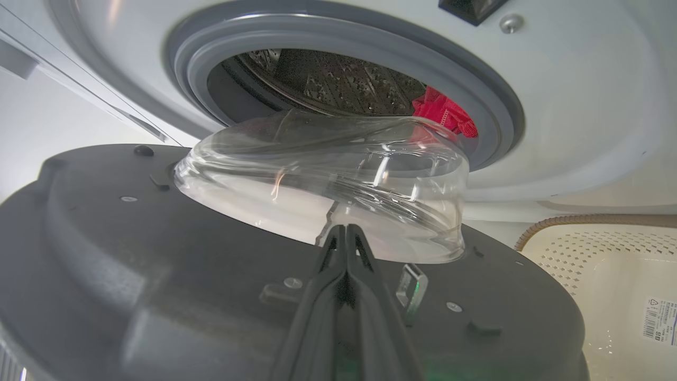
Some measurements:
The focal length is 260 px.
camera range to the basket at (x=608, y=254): 0.337 metres
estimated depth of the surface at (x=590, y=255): 0.345 metres
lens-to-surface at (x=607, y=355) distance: 0.341 metres
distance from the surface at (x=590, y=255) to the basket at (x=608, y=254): 0.021 metres
